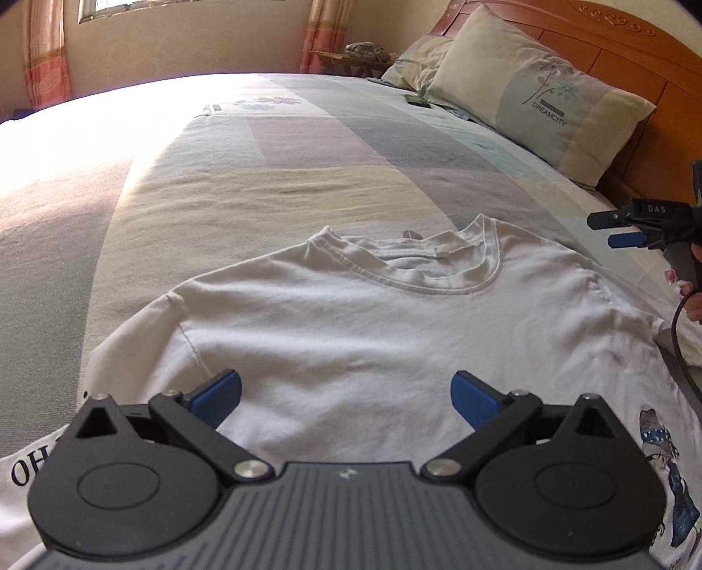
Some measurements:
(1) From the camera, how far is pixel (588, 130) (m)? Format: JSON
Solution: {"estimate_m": 0.564}
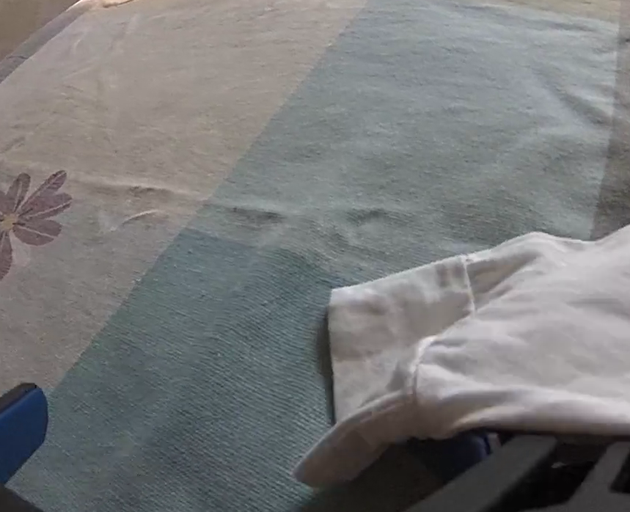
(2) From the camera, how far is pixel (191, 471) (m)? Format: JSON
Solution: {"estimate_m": 0.169}
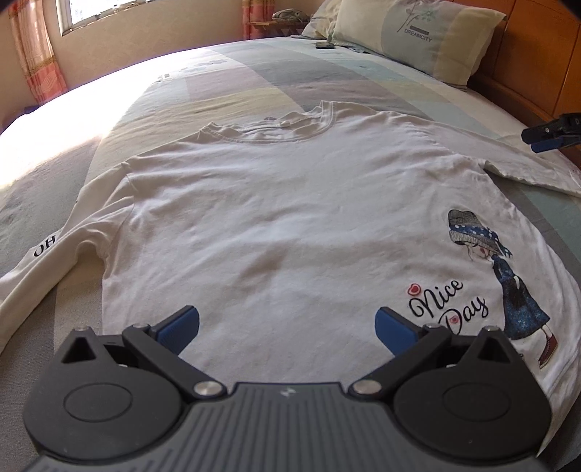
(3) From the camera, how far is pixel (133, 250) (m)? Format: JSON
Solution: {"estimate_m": 0.210}
